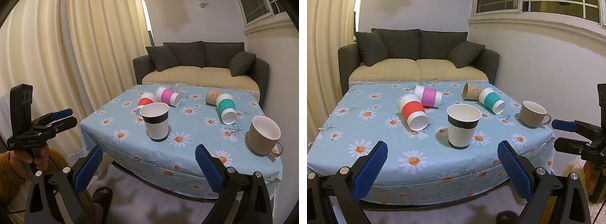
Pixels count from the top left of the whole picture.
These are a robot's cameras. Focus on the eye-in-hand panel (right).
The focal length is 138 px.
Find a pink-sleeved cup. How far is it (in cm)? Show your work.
Pixel: (429, 96)
Edge pixels: (414, 93), (440, 101)
Size in the image = √((440 − 414)² + (101 − 93)²) = 27 px
Actual size ≈ 9.2 cm
Depth = focal length × actual size / size in the image = 138 × 9.2 / 27 = 47.0 cm
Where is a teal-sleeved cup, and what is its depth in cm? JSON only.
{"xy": [492, 100], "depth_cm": 47.3}
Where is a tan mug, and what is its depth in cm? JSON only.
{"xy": [532, 114], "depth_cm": 38.8}
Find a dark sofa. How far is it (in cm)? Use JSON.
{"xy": [418, 57], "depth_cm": 141.1}
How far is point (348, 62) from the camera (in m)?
0.792
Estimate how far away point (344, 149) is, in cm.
25.2
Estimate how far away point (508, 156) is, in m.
0.085
